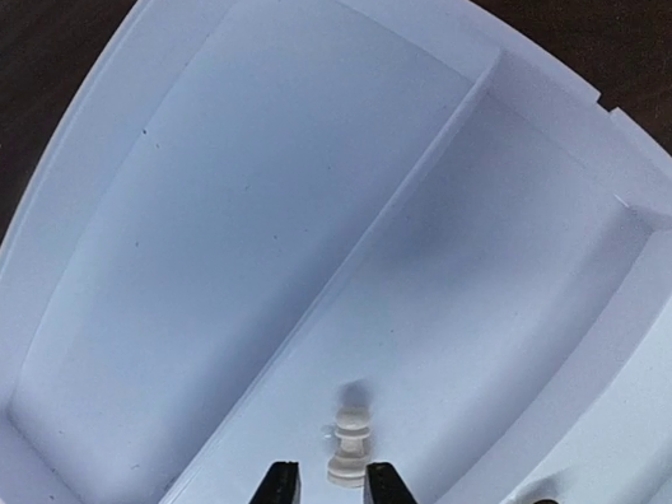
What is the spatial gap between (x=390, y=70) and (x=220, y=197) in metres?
0.075

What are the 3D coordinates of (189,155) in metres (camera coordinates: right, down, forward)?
(-0.055, -0.036, 0.153)

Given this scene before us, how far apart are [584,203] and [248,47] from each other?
133mm

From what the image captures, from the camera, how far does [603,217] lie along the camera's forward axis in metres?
0.129

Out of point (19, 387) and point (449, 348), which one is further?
point (19, 387)

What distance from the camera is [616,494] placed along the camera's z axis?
0.128m

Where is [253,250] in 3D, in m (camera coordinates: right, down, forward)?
(-0.029, -0.001, 0.150)

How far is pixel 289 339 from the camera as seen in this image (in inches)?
5.79

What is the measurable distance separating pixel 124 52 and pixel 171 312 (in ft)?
0.316

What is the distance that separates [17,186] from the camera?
174 millimetres

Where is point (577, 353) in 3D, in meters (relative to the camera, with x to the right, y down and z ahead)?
(0.082, 0.034, 0.129)

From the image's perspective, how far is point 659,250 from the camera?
11.5 centimetres

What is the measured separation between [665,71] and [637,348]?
109mm

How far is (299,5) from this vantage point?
0.474 feet

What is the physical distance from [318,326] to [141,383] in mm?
80

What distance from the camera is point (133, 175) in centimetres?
15.7

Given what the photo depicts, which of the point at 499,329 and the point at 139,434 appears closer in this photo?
the point at 499,329

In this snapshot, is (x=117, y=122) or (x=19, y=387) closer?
(x=117, y=122)

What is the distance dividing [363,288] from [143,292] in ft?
0.282

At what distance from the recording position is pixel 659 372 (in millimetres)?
125

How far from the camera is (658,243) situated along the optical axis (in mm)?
118
